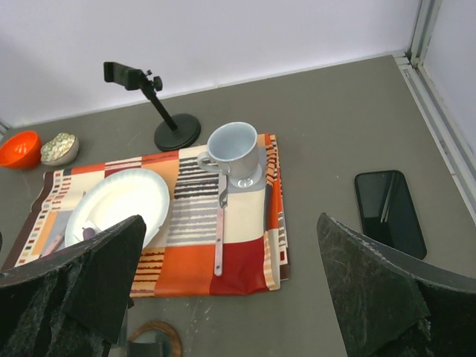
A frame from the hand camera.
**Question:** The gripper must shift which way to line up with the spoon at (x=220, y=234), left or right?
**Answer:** left

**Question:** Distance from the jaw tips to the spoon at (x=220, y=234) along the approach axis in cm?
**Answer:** 16.5

